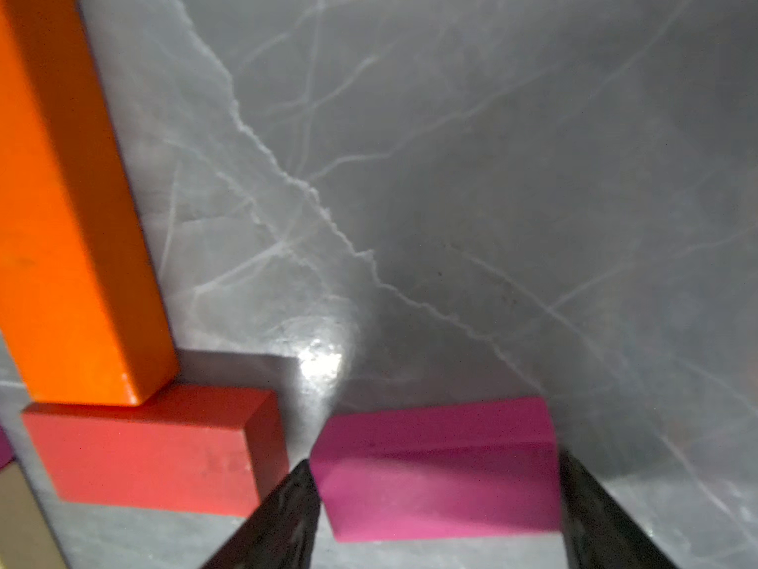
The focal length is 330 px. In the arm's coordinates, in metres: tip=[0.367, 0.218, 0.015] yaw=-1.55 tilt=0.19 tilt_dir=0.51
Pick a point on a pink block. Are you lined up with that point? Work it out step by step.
Pink block: at (432, 481)
Going straight down, the gripper lands at: (425, 479)
Gap right in the image ~ 0.002 m
Gap up in the image ~ 0.009 m
Image right, in the arm's axes = (cos(yaw), sin(yaw)) = (cos(-1.55), sin(-1.55)) = (0.021, -1.000)
Image up, in the arm's axes = (-sin(yaw), cos(yaw)) = (1.000, 0.021)
Move = gap right * image right + gap up * image up = 0.002 * (0.021, -1.000) + 0.009 * (1.000, 0.021) = (0.009, -0.002) m
Target = tip + move = (0.367, 0.218) + (0.009, -0.002) = (0.376, 0.216) m
Distance to move = sqrt(0.009**2 + (-0.002)**2) = 0.009 m
Lined up (within 0.02 m)? 0.009 < 0.02, so yes
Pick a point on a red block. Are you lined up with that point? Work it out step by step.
Red block: at (153, 455)
Going straight down, the gripper lands at: (425, 479)
Gap right in the image ~ -0.071 m
Gap up in the image ~ 0.011 m
Image right, in the arm's axes = (cos(yaw), sin(yaw)) = (cos(-1.55), sin(-1.55)) = (0.021, -1.000)
Image up, in the arm's axes = (-sin(yaw), cos(yaw)) = (1.000, 0.021)
Move = gap right * image right + gap up * image up = -0.071 * (0.021, -1.000) + 0.011 * (1.000, 0.021) = (0.010, 0.071) m
Target = tip + move = (0.367, 0.218) + (0.010, 0.071) = (0.377, 0.289) m
Distance to move = sqrt(0.010**2 + 0.071**2) = 0.072 m
Lined up (within 0.02 m)? 0.072 >= 0.02, so no
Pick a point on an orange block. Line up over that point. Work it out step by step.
Orange block: at (50, 202)
Going straight down, the gripper lands at: (425, 479)
Gap right in the image ~ -0.076 m
Gap up in the image ~ 0.072 m
Image right, in the arm's axes = (cos(yaw), sin(yaw)) = (cos(-1.55), sin(-1.55)) = (0.021, -1.000)
Image up, in the arm's axes = (-sin(yaw), cos(yaw)) = (1.000, 0.021)
Move = gap right * image right + gap up * image up = -0.076 * (0.021, -1.000) + 0.072 * (1.000, 0.021) = (0.070, 0.078) m
Target = tip + move = (0.367, 0.218) + (0.070, 0.078) = (0.437, 0.296) m
Distance to move = sqrt(0.070**2 + 0.078**2) = 0.105 m
Already lined up (within 0.02 m)? 0.105 >= 0.02, so no
